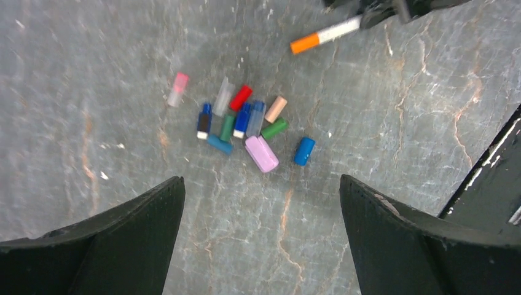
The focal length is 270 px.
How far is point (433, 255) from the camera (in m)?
0.067
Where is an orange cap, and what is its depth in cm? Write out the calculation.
Location: (309, 41)
Edges: (291, 49), (318, 38)
Apparent size = sqrt((318 - 291)^2 + (49 - 38)^2) = 29 px
True size: about 3.1 cm
Distance = focal length * true size / apparent size = 270 * 3.1 / 29 = 28.9 cm
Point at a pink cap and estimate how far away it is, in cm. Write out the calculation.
Location: (257, 147)
Edges: (250, 137), (272, 169)
Apparent size = sqrt((272 - 250)^2 + (169 - 137)^2) = 39 px
True size: about 4.4 cm
Distance = focal length * true size / apparent size = 270 * 4.4 / 39 = 30.5 cm
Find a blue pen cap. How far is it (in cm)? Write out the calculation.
Location: (305, 150)
Edges: (298, 164), (309, 138)
Apparent size = sqrt((309 - 298)^2 + (164 - 138)^2) = 28 px
True size: about 3.2 cm
Distance = focal length * true size / apparent size = 270 * 3.2 / 28 = 30.9 cm
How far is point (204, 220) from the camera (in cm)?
33.7
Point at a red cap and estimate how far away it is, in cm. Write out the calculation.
Location: (244, 92)
Edges: (232, 109), (248, 87)
Apparent size = sqrt((248 - 232)^2 + (109 - 87)^2) = 27 px
True size: about 3.1 cm
Distance = focal length * true size / apparent size = 270 * 3.1 / 27 = 31.0 cm
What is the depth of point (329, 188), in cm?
31.8
